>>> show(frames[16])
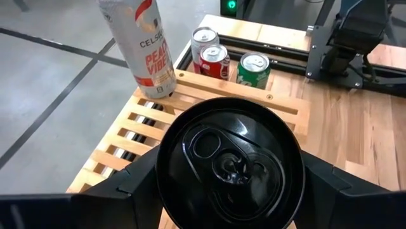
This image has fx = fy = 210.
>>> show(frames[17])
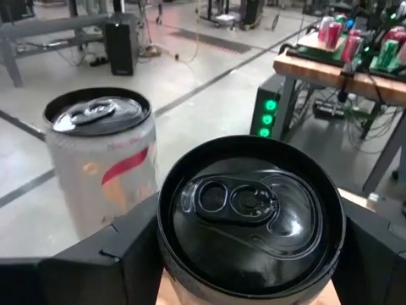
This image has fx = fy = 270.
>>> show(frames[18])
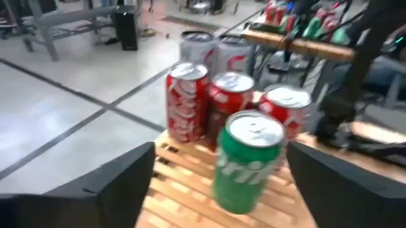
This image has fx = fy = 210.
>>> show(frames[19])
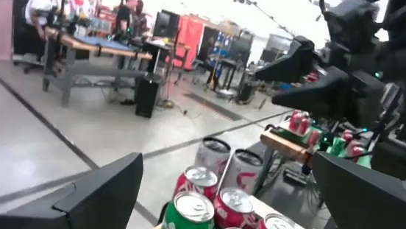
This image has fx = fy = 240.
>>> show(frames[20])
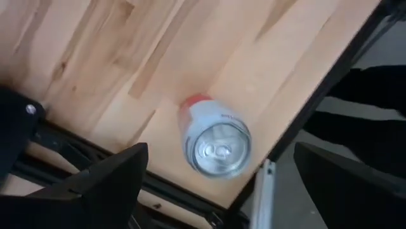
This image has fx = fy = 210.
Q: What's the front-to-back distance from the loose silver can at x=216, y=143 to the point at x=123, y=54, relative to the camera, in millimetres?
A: 79 millimetres
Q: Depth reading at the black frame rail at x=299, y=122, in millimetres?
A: 337 millimetres
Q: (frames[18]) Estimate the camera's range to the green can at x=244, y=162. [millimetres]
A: 192 millimetres
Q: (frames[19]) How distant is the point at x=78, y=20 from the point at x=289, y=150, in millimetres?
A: 3080 millimetres
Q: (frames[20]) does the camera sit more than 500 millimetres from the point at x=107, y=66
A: no
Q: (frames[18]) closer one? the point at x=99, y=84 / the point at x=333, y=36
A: the point at x=333, y=36
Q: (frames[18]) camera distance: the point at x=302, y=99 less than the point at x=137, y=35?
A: yes
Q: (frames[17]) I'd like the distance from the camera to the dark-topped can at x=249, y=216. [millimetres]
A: 81 millimetres
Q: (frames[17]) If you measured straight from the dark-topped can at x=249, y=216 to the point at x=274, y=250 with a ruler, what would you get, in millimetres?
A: 12 millimetres
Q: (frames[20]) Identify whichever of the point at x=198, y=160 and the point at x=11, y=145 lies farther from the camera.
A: the point at x=11, y=145
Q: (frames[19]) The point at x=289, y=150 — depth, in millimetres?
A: 1625 millimetres
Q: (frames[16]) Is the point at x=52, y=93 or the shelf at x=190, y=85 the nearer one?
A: the shelf at x=190, y=85
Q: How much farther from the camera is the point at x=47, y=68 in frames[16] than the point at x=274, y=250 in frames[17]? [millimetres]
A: 1787 millimetres
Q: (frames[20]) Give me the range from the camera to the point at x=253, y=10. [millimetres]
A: 278 millimetres
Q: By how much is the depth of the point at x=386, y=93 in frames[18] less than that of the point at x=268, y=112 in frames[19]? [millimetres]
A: 4346 millimetres
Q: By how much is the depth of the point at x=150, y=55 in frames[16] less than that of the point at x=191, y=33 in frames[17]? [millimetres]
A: 4615 millimetres
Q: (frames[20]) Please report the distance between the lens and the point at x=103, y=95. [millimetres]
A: 269 millimetres
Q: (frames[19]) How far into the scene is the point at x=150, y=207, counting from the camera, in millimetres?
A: 1856 millimetres
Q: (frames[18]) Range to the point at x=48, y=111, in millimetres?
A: 1921 millimetres
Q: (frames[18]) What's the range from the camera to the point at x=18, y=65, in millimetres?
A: 2537 millimetres
